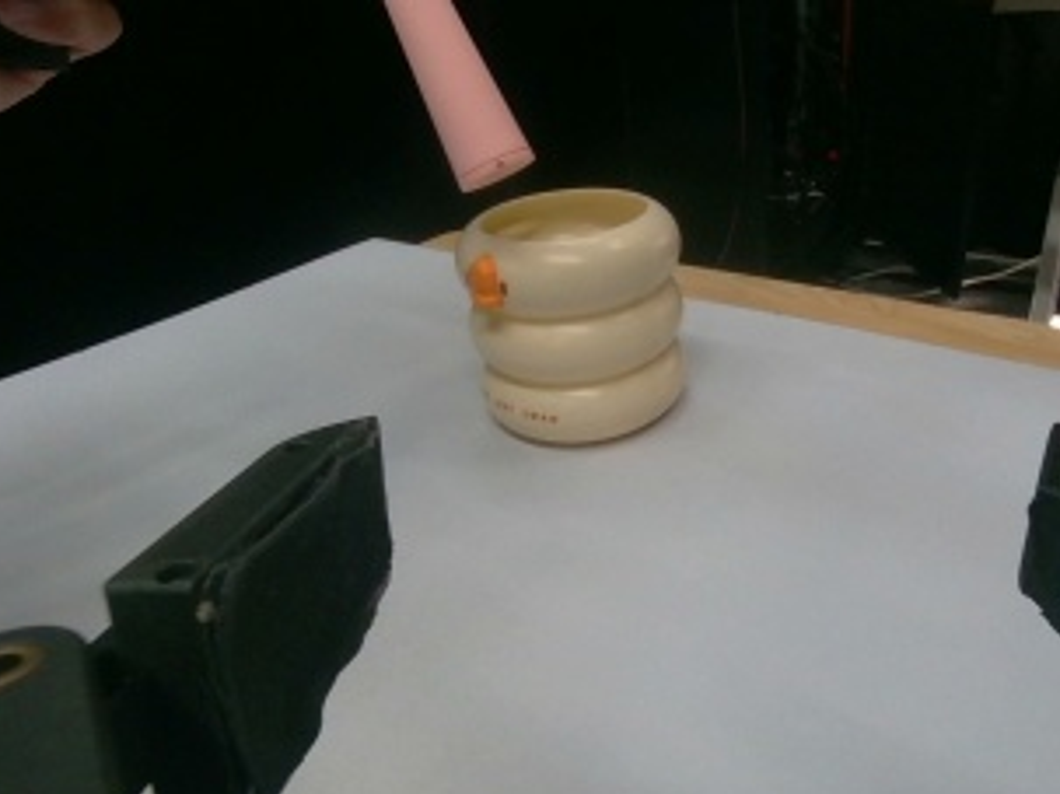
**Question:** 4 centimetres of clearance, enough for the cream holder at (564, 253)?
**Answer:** no

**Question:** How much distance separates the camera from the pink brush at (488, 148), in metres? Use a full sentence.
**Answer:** The z-distance from the camera to the pink brush at (488, 148) is 0.273 metres.

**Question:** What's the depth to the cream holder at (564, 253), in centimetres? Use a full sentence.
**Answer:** The depth of the cream holder at (564, 253) is 31.1 centimetres.

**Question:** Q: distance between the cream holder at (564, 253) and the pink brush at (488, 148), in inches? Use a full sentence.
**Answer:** The distance from the cream holder at (564, 253) to the pink brush at (488, 148) is 2.1 inches.

